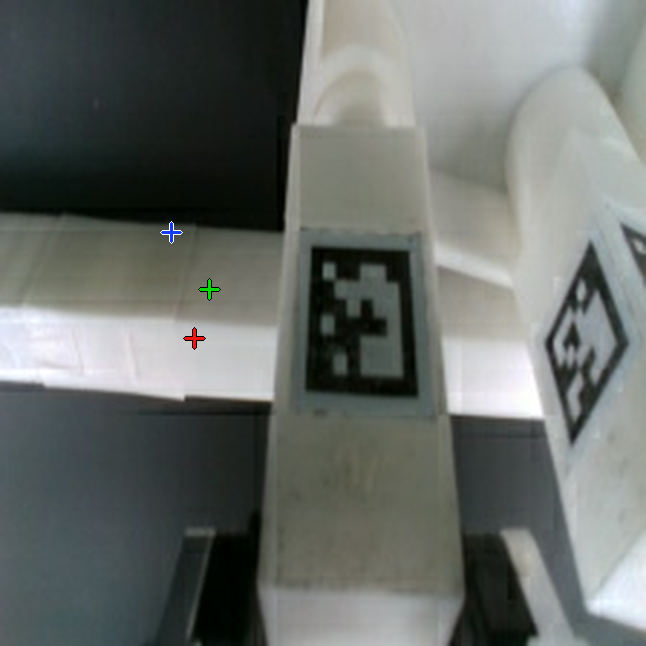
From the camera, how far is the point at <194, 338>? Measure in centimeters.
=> 15.0
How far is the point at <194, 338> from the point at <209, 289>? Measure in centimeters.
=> 1.0
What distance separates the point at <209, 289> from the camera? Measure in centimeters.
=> 15.3
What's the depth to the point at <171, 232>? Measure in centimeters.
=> 16.6
